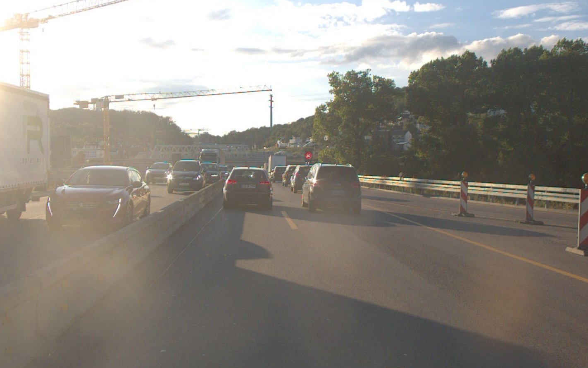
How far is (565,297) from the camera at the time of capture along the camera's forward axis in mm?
8134

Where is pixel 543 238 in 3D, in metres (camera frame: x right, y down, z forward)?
(5.63, 1.18, 15.35)

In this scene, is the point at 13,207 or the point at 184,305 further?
the point at 13,207

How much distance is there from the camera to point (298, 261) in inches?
418

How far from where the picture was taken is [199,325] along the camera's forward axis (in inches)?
252

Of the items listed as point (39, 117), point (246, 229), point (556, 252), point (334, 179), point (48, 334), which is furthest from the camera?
point (334, 179)

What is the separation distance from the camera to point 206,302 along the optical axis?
24.6ft

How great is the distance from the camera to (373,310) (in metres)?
7.24

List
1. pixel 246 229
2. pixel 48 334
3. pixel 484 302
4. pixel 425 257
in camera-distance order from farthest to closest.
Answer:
pixel 246 229
pixel 425 257
pixel 484 302
pixel 48 334

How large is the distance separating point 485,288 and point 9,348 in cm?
599

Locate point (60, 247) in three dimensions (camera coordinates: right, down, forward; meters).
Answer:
(-4.23, 1.09, 11.95)

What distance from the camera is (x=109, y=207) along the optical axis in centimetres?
1496

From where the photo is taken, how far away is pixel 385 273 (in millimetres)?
9783

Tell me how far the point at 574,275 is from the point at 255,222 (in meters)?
9.65

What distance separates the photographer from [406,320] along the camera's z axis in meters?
6.71

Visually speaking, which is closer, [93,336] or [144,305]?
[93,336]

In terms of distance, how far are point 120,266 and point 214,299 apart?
1688 millimetres

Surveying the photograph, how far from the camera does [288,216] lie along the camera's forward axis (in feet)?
66.3

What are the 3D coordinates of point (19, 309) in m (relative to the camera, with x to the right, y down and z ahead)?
(-1.99, 0.87, 4.77)

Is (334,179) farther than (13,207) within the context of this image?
Yes

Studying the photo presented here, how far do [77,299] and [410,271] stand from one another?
5249 millimetres

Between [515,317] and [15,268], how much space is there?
677 cm

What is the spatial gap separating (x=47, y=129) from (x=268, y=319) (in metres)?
14.4
